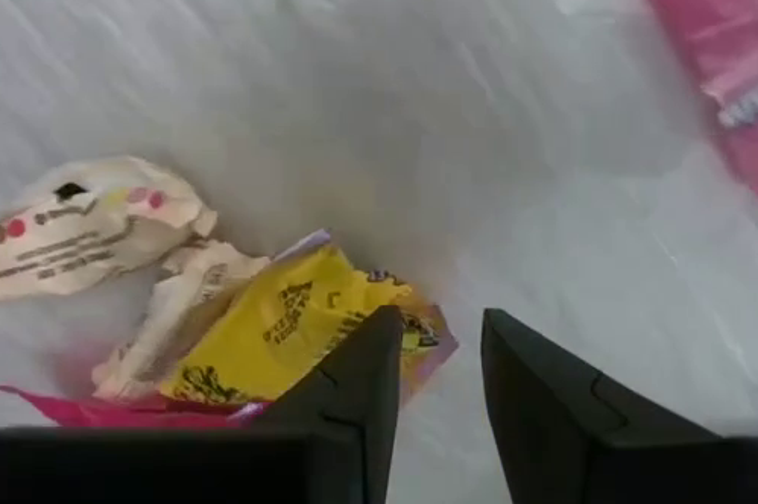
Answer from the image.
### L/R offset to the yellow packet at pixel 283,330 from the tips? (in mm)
left by 39 mm

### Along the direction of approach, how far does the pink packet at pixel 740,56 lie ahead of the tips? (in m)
~0.008 m

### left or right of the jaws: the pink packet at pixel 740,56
right

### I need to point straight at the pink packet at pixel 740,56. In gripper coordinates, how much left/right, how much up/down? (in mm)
right by 57 mm, up by 56 mm

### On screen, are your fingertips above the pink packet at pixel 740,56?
no

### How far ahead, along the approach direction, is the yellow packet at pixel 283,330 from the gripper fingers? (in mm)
~10 mm

